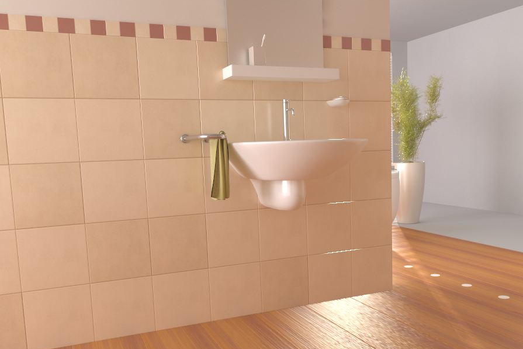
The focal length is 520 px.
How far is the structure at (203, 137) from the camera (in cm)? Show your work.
Opposite edges: (180, 138), (226, 137)
Real size ≈ 20.1 cm
Size in the image = √((226 − 180)² + (138 − 137)²) = 46 px
Distance from the camera = focal length × real size / size in the image = 520 × 20.1 / 46 = 227.2 cm
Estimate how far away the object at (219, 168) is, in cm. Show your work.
Opposite edges: (219, 139), (221, 199)
Real size ≈ 27.1 cm
Size in the image = √((221 − 219)² + (199 − 139)²) = 60 px
Distance from the camera = focal length × real size / size in the image = 520 × 27.1 / 60 = 234.9 cm
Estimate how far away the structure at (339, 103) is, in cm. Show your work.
Opposite edges: (326, 101), (349, 101)
Real size ≈ 11.8 cm
Size in the image = 349 − 326 = 23 px
Distance from the camera = focal length × real size / size in the image = 520 × 11.8 / 23 = 266.8 cm
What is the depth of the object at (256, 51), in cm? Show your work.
Opposite edges: (264, 34), (265, 65)
Real size ≈ 14.4 cm
Size in the image = √((265 − 264)² + (65 − 34)²) = 31 px
Distance from the camera = focal length × real size / size in the image = 520 × 14.4 / 31 = 241.5 cm
